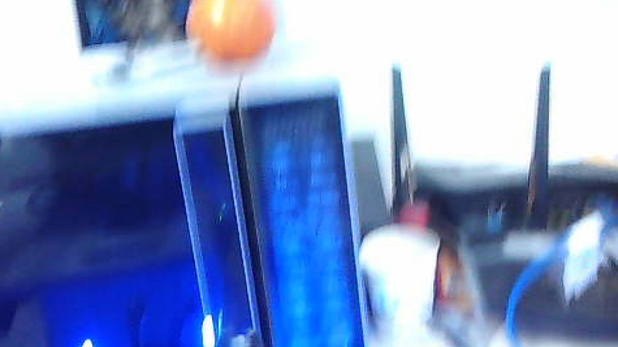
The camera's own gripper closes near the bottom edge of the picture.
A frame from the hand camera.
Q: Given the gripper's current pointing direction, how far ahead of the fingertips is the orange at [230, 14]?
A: 393mm
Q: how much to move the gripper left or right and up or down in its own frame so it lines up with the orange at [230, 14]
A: Left 51mm, then down 107mm
